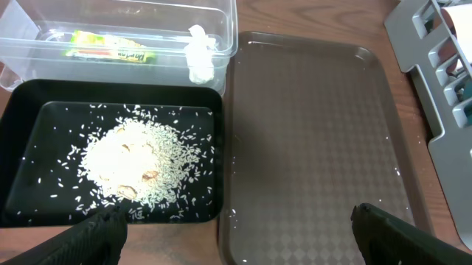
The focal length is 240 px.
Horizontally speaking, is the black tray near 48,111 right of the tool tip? no
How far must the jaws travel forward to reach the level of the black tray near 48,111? 0.248 m
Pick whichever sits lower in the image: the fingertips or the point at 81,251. the point at 81,251
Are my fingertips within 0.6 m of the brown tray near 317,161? yes
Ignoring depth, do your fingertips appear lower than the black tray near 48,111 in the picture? yes
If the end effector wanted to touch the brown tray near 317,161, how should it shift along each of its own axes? 0.121 m right / 0.128 m down / 0.239 m forward
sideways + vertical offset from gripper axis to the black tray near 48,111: 0.273 m left / 0.050 m down
